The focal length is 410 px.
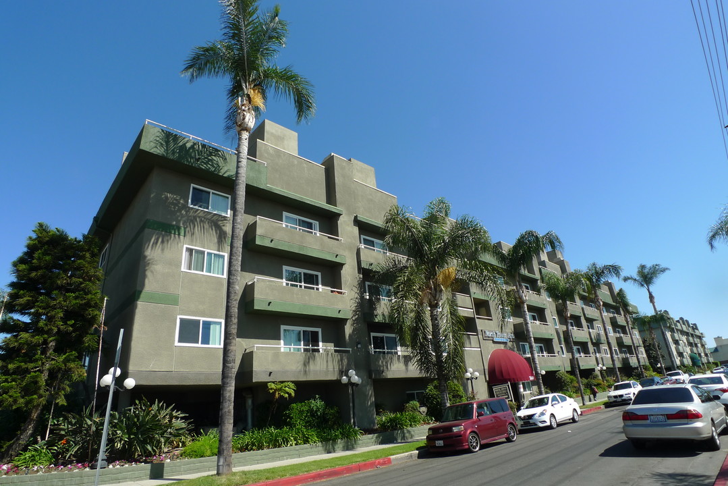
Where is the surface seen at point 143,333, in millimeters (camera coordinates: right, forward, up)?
(-8807, 16547, -3596)

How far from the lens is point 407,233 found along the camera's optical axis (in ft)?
72.3

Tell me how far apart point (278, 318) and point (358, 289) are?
5.47m

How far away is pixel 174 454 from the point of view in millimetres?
15117

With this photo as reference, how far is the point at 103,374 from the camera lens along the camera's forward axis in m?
19.6

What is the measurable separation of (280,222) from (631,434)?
700 inches

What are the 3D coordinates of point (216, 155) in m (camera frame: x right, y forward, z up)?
(-7.46, 20.94, 4.41)

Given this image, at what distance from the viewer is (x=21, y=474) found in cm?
1294

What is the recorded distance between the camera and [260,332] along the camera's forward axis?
20.4 meters

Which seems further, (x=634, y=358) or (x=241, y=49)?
(x=634, y=358)

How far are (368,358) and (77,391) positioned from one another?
16154mm

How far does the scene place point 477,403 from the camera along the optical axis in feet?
56.4

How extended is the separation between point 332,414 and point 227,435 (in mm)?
7634

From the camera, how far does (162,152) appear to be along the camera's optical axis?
19.0 metres

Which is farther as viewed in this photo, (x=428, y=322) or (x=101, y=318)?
(x=428, y=322)

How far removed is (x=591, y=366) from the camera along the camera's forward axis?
4691 centimetres

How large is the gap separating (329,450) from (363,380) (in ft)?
16.8

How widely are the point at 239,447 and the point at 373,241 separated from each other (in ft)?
52.4

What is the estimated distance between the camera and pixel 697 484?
773 cm

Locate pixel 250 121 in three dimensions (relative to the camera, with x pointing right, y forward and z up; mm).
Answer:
(-4807, 17578, 5164)

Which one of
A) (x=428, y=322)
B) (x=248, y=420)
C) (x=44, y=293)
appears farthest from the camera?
(x=428, y=322)

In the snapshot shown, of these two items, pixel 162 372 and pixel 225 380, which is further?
pixel 162 372

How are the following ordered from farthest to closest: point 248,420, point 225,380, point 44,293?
point 248,420 > point 44,293 > point 225,380
